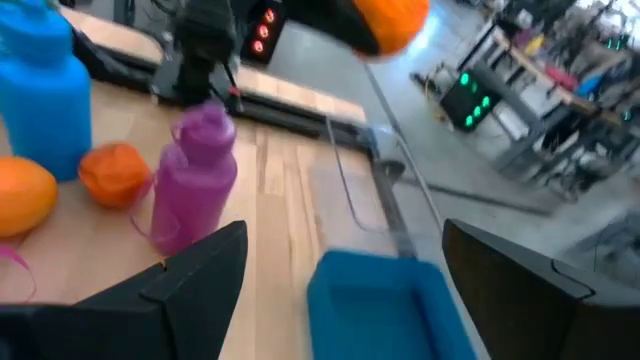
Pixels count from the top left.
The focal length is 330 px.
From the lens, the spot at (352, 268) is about 0.4 m away.
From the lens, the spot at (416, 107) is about 3.2 m away.
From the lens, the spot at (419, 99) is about 3.4 m away.
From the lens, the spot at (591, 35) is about 2.9 m away.
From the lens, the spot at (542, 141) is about 3.2 m away.
